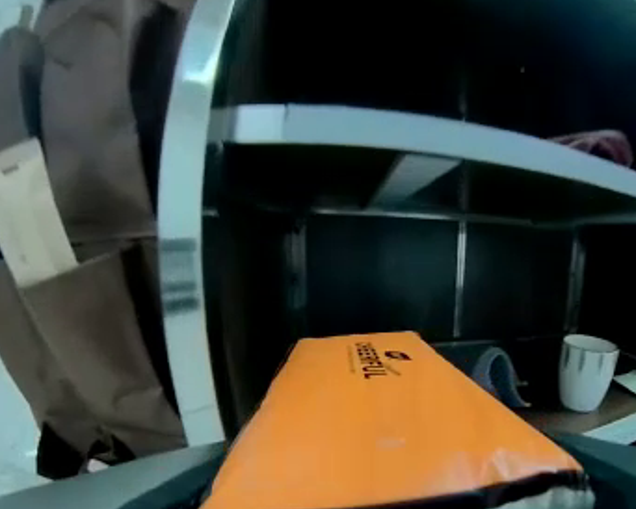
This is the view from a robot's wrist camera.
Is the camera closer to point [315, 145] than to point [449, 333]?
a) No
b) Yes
b
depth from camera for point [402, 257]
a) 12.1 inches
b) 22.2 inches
b
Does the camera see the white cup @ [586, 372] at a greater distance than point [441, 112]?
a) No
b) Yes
a
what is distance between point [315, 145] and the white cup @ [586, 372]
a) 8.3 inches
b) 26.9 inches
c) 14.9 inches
c
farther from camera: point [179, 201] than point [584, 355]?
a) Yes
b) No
b
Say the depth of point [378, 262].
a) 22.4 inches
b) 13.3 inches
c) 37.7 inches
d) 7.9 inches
a
